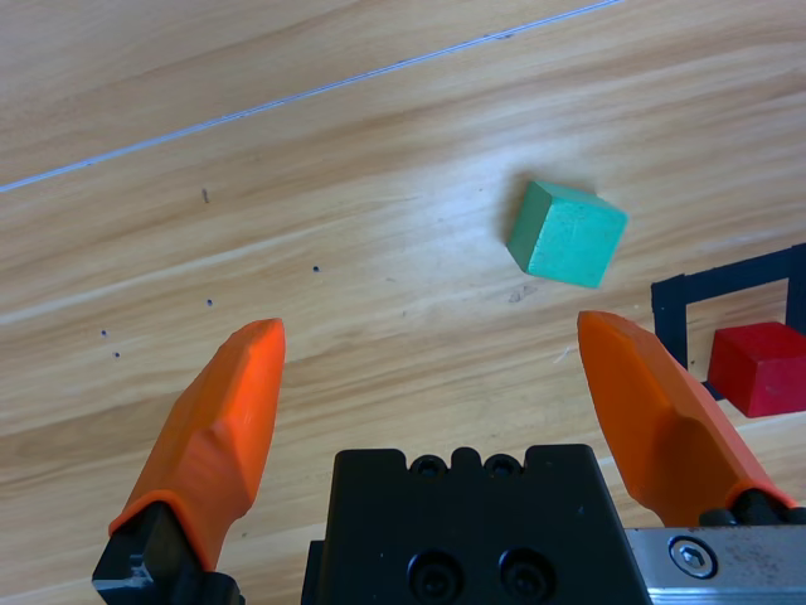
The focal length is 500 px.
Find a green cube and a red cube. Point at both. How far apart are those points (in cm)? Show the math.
Green cube: pixel (567, 233), depth: about 23.8 cm
Red cube: pixel (757, 368), depth: about 27.7 cm
Offset in the image plane: about 14.0 cm
Depth offset = 27.7 - 23.8 = 3.9 cm
Total distance = sqrt(offset in the image plane^2 + depth offset^2) = sqrt(14.0^2 + 3.9^2) = 14.5 cm
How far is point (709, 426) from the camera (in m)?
0.089
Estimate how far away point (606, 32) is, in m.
0.237
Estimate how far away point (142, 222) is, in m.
0.269
